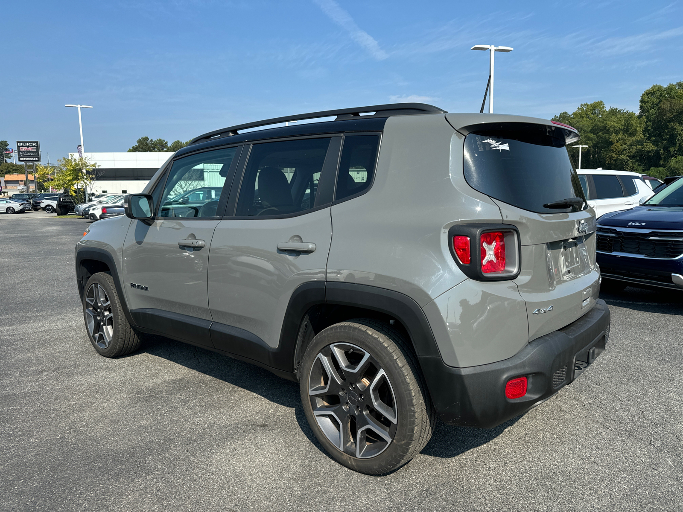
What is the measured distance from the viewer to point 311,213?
9.38ft

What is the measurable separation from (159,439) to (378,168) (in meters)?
2.07

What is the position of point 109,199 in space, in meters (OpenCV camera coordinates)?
(-15.92, -3.85, 35.16)

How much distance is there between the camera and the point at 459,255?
2.31m

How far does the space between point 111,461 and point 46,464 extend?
0.35 m

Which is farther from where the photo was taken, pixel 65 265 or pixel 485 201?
pixel 65 265

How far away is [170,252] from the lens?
367 centimetres

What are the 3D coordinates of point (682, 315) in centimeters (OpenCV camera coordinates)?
(388, 67, 584)

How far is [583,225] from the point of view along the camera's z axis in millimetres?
2965

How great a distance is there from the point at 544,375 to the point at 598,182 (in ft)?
27.2

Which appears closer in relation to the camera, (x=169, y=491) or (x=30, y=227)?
(x=169, y=491)

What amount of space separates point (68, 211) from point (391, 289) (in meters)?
47.4

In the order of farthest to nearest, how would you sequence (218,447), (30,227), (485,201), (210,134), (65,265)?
1. (30,227)
2. (65,265)
3. (210,134)
4. (218,447)
5. (485,201)

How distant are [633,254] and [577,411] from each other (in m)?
3.42

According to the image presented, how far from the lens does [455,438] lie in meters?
3.07

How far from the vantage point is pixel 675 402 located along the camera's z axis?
3490 millimetres

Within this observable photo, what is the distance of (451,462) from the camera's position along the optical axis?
110 inches

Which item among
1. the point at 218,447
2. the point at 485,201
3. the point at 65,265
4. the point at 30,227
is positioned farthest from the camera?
the point at 30,227

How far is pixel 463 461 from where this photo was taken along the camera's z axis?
2.80m

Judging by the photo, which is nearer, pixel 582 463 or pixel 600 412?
pixel 582 463

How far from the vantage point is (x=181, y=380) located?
4059 mm

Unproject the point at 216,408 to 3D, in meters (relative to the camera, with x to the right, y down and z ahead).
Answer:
(-0.86, 1.05, 3.52)

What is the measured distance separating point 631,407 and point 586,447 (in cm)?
74
